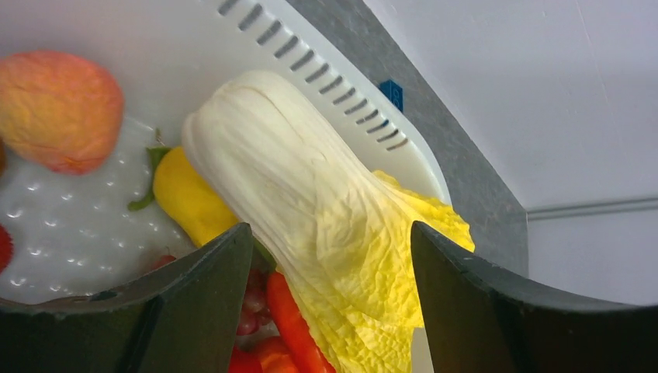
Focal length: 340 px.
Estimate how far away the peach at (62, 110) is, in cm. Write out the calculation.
Actual size: about 6.4 cm
Edge pixels: (62, 52), (62, 172)
Size in pixels = 172 - 52 = 120 px
Depth = focal length * actual size / size in pixels = 340 * 6.4 / 120 = 18.1 cm
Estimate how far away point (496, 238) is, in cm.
72.7
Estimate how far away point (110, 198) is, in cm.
22.5
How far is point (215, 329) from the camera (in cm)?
10.2
